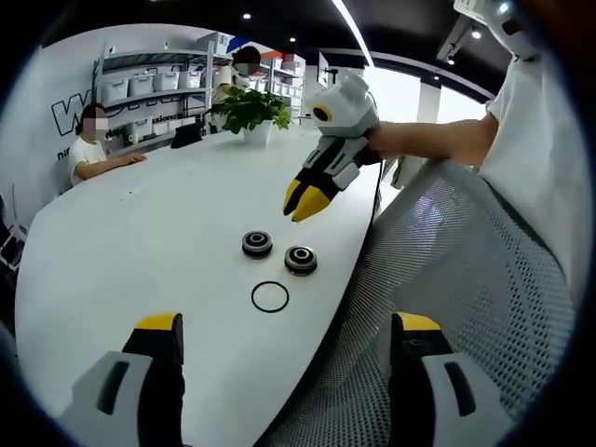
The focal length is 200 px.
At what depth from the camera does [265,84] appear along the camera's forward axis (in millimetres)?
3097

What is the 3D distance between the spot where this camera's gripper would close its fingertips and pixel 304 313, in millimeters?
95

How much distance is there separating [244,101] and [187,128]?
386 mm

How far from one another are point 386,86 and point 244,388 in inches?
226.64

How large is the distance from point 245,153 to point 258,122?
17.6 centimetres

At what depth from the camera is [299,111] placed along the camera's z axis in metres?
4.095

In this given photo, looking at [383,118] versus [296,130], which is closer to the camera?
[296,130]

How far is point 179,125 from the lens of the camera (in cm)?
212.4

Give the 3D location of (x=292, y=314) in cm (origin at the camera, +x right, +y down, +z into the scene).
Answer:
(-0.3, 9.5, 20.2)

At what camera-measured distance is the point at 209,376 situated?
0.130 m

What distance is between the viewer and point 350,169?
0.712ft

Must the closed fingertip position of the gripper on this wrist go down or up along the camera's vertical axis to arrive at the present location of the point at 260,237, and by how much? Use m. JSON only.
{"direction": "up", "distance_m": 0.043}

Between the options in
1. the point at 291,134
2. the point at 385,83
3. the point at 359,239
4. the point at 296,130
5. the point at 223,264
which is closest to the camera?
the point at 223,264

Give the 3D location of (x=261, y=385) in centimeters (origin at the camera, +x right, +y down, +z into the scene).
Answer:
(-3.0, 14.0, 13.2)

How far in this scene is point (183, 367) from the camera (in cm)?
13.1

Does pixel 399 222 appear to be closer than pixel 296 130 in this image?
Yes

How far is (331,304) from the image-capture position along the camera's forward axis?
215 millimetres

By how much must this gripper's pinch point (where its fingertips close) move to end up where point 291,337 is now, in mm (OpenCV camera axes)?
(-7, 53, 62)

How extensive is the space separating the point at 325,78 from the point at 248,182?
6.779 feet

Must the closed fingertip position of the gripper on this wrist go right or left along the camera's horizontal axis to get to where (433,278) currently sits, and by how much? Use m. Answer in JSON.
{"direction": "right", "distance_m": 0.131}

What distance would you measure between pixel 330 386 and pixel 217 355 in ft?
0.362

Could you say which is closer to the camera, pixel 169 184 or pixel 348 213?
pixel 348 213

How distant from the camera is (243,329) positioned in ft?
0.591

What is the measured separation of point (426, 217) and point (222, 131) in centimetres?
160.2

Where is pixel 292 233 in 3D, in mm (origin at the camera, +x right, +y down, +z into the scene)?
(-4, 10, 325)

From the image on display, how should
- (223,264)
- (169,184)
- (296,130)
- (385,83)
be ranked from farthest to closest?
(385,83), (296,130), (169,184), (223,264)

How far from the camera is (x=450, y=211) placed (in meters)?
0.182
